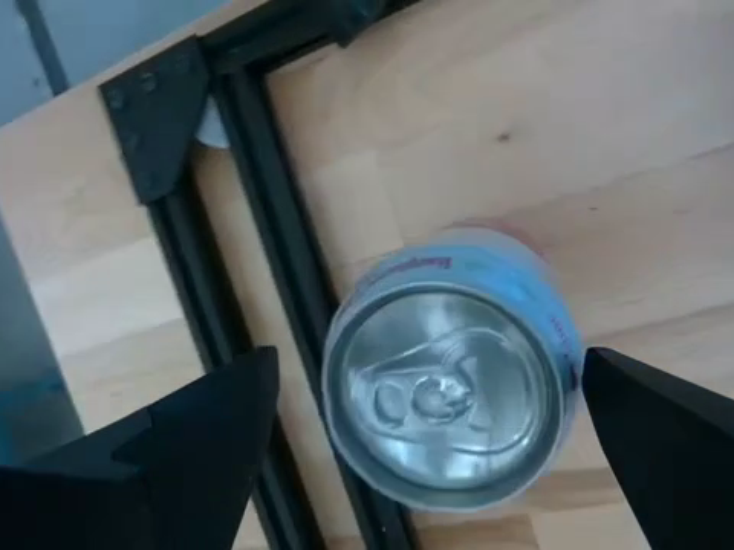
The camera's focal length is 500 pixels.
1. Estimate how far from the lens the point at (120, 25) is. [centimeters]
115.4 centimeters
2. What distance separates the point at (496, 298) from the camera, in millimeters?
107 millimeters
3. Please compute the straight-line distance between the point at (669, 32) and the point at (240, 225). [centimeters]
21.1 centimeters
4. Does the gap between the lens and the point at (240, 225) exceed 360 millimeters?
No
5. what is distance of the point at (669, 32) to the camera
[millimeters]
192 millimeters
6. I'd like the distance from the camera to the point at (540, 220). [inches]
8.6 inches
